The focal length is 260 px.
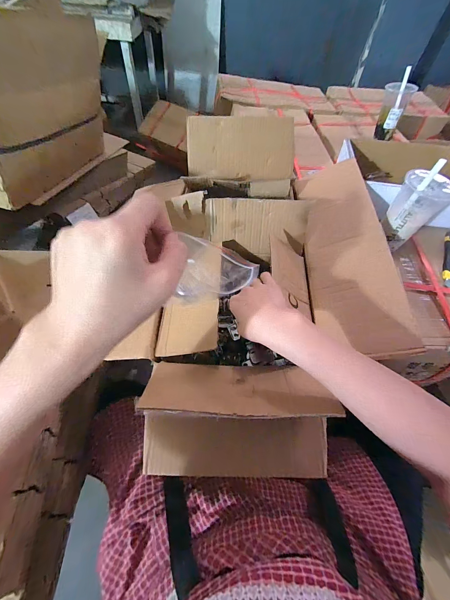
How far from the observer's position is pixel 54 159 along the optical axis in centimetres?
66.9

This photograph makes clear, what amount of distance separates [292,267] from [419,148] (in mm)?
623

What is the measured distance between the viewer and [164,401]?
0.34 m

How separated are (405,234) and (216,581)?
0.63m

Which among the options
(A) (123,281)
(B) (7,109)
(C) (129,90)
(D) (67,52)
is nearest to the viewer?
(A) (123,281)

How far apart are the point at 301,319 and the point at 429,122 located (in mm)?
1387

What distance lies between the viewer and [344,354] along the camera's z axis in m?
0.30

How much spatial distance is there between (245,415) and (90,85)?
3.027ft

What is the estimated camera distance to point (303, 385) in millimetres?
385

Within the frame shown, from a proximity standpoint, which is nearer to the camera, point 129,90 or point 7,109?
point 7,109

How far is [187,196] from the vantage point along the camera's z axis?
0.48 meters

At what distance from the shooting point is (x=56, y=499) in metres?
0.47

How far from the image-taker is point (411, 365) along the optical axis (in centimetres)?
49.6

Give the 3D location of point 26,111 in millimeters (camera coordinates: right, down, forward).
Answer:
(-432, -414, 550)

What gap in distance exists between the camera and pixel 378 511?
43.8cm

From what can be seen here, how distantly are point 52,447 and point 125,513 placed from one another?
15.9 centimetres

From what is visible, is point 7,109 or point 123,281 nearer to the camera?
point 123,281

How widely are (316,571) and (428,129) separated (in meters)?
1.58

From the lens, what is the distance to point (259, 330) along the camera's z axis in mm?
344

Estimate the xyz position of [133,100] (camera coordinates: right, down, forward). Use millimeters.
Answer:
(-661, -1453, 1810)

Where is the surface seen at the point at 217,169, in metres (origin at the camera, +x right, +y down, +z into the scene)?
(-0.017, -0.342, 0.653)

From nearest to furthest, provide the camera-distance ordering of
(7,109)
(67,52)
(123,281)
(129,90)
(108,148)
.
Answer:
(123,281) < (7,109) < (67,52) < (108,148) < (129,90)

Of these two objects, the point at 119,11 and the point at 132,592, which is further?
the point at 119,11
